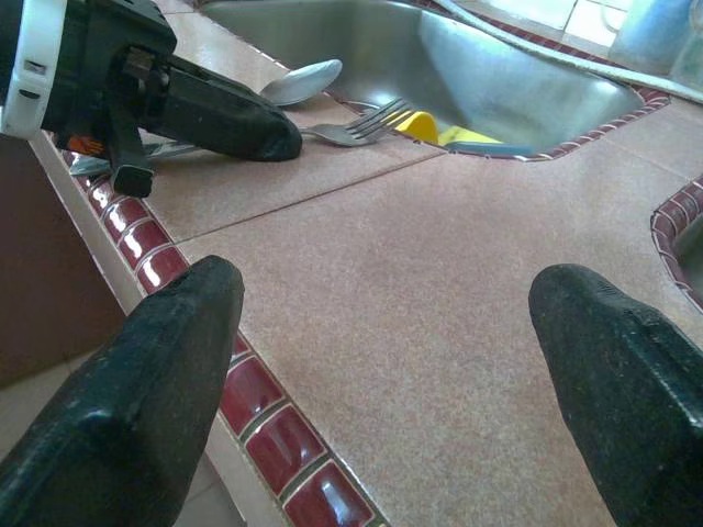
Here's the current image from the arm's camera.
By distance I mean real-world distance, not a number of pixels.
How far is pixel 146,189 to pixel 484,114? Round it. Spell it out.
Fifty centimetres.
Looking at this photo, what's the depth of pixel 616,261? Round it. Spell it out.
Nineteen centimetres.
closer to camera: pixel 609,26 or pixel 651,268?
Pixel 651,268.
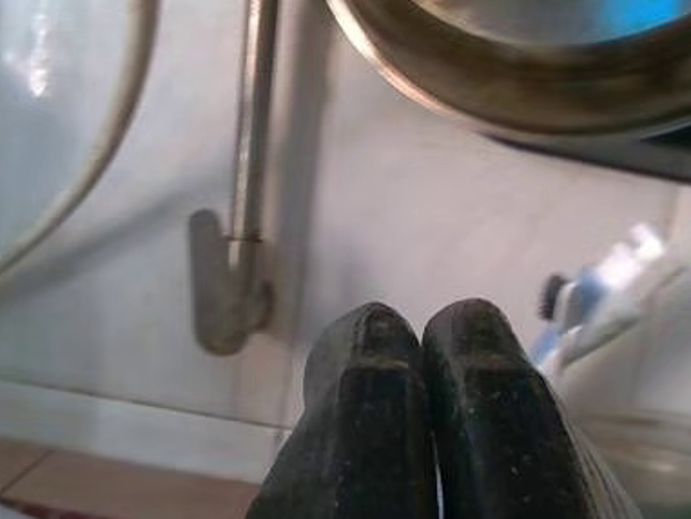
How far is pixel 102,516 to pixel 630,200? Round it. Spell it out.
Thirty-two centimetres.
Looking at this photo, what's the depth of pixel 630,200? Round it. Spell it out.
Thirty-eight centimetres.
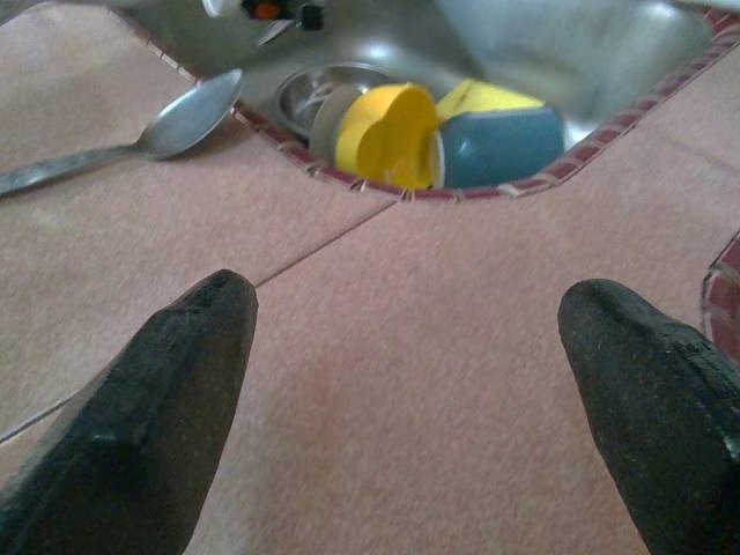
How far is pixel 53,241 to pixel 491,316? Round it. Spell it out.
Sixteen centimetres.
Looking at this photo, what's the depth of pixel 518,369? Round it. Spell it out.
Thirteen centimetres.
